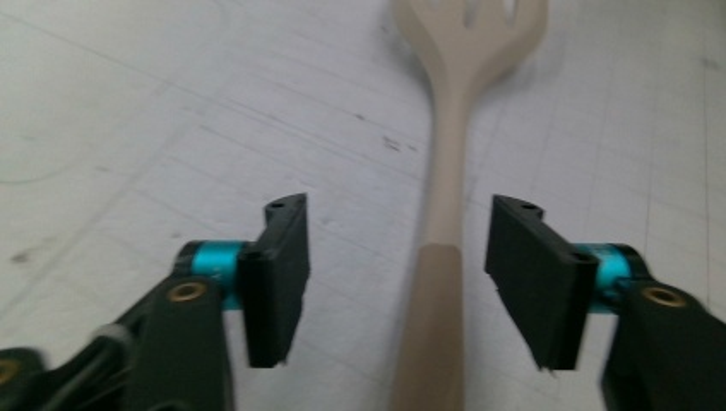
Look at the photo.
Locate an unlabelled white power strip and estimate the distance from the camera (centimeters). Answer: I can't see the unlabelled white power strip here.
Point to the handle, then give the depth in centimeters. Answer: x=440, y=283, 11.8 centimeters
